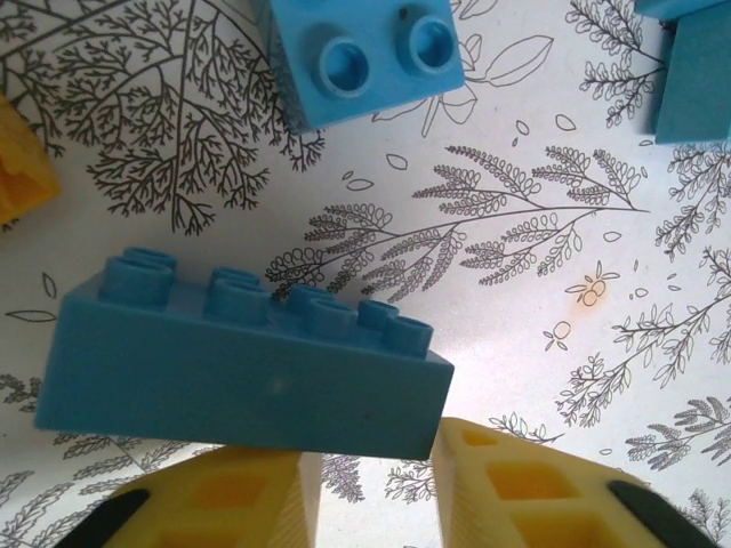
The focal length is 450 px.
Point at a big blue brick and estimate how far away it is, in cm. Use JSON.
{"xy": [241, 365], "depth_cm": 6.8}
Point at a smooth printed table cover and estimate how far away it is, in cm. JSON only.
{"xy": [515, 228], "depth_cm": 11.7}
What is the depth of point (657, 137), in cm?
11.8
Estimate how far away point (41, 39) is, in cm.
7.6
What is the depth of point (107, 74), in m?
0.08
